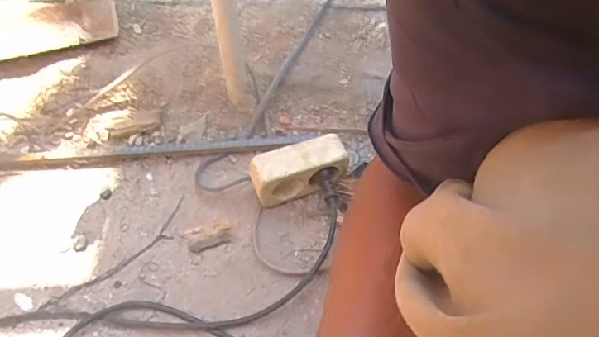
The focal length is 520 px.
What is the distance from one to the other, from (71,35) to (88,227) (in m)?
0.242

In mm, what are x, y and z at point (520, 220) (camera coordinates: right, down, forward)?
(60, 14, 141)

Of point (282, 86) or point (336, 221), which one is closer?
point (336, 221)

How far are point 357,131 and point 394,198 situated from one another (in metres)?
0.297

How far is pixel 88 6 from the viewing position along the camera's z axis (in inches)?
25.21

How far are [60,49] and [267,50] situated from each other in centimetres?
25.6

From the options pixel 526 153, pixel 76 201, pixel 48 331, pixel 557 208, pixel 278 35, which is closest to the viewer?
pixel 557 208

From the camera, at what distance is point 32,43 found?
0.638 meters

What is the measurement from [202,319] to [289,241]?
124 millimetres

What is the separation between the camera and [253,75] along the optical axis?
2.087ft

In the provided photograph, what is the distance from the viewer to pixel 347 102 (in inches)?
25.32

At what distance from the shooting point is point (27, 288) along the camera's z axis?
1.776ft

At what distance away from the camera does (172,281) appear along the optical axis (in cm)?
54.9

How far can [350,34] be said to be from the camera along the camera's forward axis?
0.664 m

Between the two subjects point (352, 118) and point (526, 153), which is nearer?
point (526, 153)

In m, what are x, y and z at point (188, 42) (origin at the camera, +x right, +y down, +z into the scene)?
(-0.142, -0.161, 0.666)

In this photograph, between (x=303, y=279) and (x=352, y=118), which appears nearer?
(x=303, y=279)

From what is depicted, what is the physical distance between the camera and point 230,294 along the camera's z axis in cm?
54.1

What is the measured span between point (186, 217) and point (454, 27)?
0.467 metres

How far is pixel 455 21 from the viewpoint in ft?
0.550

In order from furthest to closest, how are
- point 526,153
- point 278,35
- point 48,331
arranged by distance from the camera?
point 278,35, point 48,331, point 526,153

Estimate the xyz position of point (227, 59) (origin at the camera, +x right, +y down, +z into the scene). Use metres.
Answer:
(-0.080, -0.122, 0.583)

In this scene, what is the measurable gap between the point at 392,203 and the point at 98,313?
34.1cm
